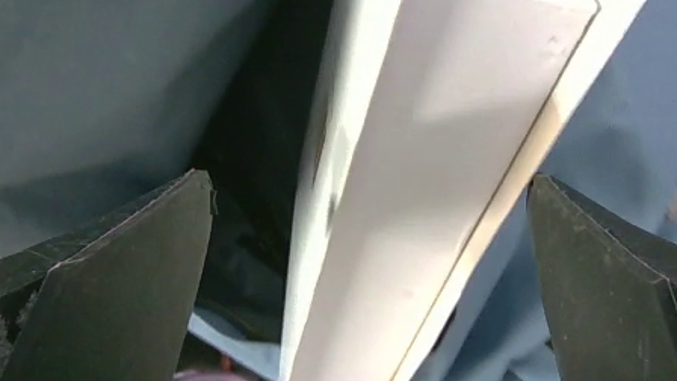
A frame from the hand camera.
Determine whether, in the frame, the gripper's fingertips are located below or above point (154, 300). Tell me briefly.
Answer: The gripper's fingertips appear above point (154, 300) in the frame.
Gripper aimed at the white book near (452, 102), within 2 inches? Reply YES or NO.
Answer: YES
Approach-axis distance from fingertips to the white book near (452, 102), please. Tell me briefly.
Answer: 0.4 inches in the pointing direction.
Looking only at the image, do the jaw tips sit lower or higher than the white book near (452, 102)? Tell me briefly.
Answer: The jaw tips are lower in the image.
